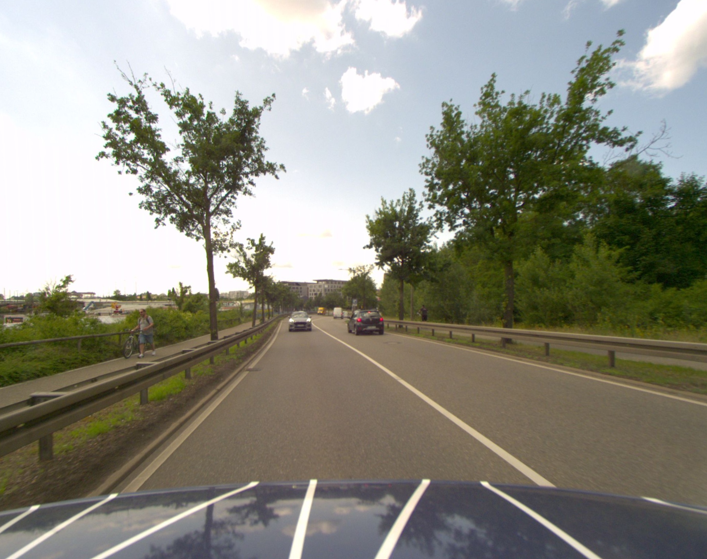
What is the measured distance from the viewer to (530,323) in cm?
2479

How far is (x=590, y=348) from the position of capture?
8138 millimetres

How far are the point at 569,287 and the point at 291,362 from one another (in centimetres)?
1933

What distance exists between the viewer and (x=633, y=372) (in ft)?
27.1

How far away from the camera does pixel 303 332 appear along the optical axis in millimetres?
24559

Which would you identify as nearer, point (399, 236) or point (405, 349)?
point (405, 349)

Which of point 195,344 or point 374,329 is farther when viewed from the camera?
point 374,329

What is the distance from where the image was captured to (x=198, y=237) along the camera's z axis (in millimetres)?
11660

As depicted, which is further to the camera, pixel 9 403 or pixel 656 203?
pixel 656 203

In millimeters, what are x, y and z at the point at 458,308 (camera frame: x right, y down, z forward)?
(8760, 2583, 30029)

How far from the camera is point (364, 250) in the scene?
25.4m

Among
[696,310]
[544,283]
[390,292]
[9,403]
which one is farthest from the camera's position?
[390,292]

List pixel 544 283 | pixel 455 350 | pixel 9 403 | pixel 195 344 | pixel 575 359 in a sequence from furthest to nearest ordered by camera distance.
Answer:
pixel 544 283 → pixel 195 344 → pixel 455 350 → pixel 575 359 → pixel 9 403

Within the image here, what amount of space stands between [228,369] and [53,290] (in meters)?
14.5

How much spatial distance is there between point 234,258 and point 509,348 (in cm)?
1684

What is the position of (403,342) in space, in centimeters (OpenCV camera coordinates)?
(229, 305, 1615)

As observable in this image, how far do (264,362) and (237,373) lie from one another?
83.3 inches

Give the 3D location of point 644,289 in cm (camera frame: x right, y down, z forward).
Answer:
(1635, 70, 2130)

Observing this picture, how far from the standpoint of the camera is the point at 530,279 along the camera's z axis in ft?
76.8

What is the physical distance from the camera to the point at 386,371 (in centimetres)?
886

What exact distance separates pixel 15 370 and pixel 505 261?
14354 millimetres

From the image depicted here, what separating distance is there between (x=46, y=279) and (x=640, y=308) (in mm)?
31037

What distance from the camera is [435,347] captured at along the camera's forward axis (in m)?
14.0
